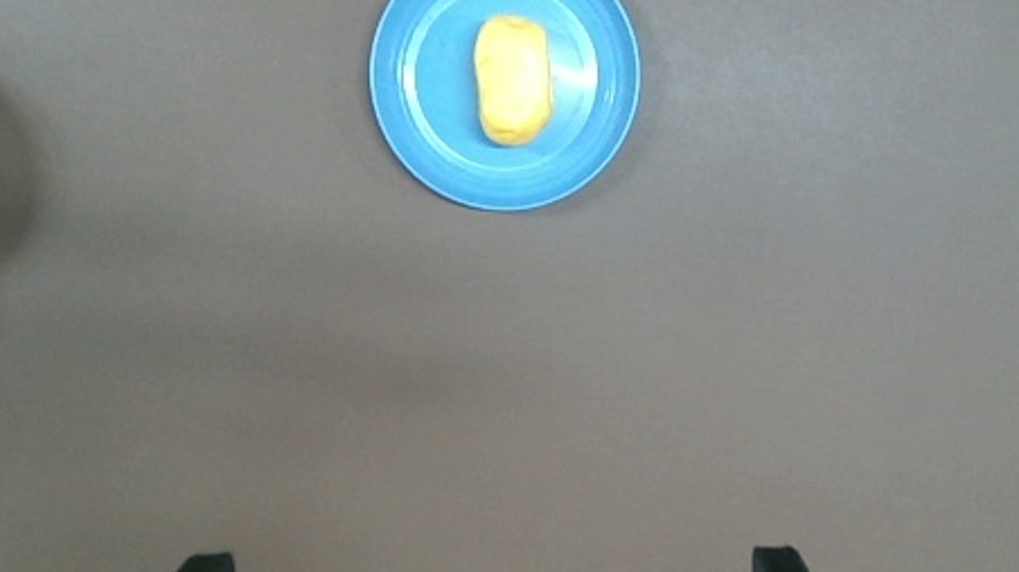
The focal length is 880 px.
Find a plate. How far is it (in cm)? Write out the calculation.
Position in the image: (420, 73)
Edge pixels: (370, 74), (639, 74)
Apparent span = 639 - 370 = 269 px
True span ≈ 19.7 cm
Depth = focal length × true span / apparent span = 880 × 19.7 / 269 = 64.4 cm
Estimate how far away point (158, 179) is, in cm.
66.9
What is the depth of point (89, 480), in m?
0.699
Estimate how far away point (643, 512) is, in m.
0.704
